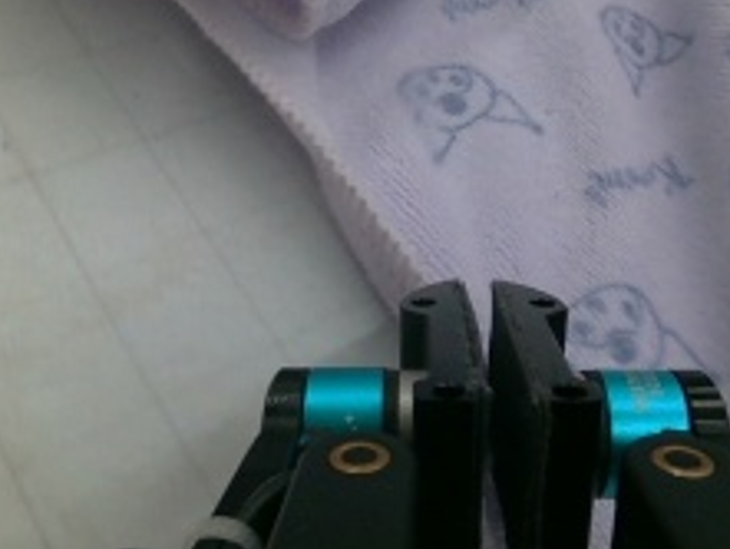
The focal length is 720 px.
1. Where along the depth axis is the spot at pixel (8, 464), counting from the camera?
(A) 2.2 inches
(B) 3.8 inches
(B)
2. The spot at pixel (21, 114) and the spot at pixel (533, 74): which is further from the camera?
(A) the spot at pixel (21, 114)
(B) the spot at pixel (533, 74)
(B)
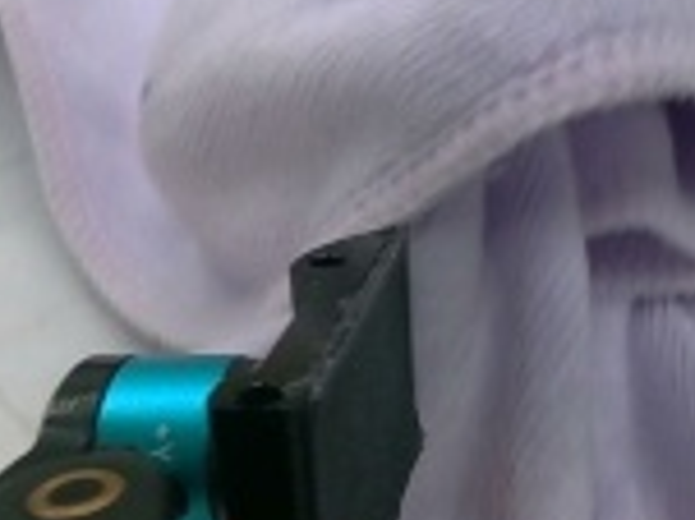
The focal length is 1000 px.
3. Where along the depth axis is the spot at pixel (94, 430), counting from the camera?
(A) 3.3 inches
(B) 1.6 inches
(A)
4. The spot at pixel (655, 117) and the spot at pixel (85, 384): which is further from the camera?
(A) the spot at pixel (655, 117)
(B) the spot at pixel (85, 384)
(A)
